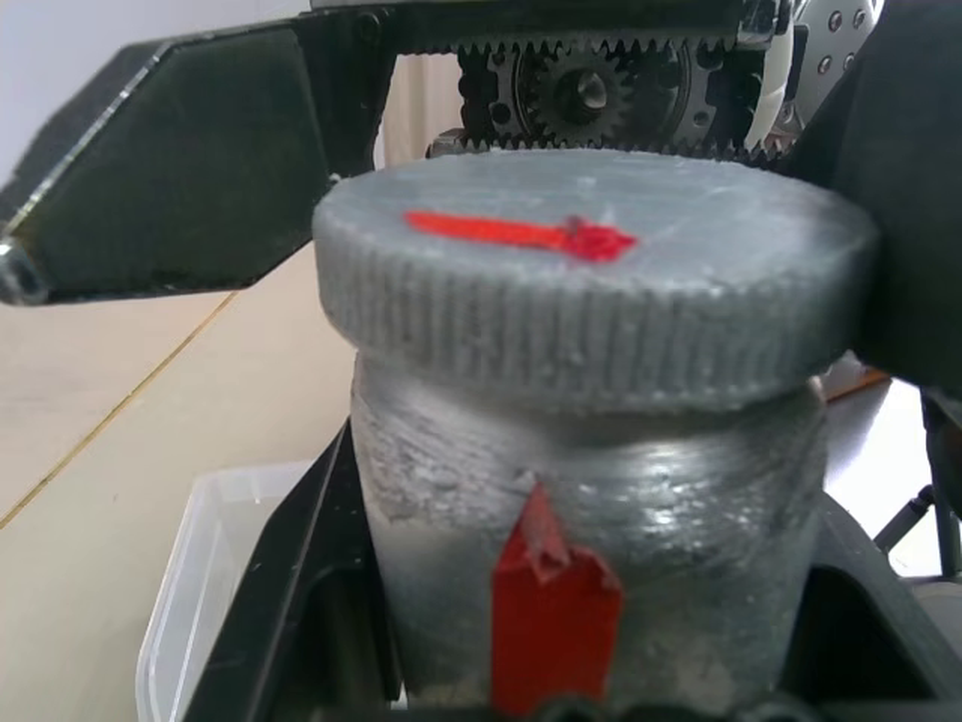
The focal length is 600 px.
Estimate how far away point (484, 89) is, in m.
0.103
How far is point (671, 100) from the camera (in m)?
0.097
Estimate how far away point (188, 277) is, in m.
0.062
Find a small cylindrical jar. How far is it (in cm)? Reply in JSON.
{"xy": [677, 345], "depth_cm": 5.1}
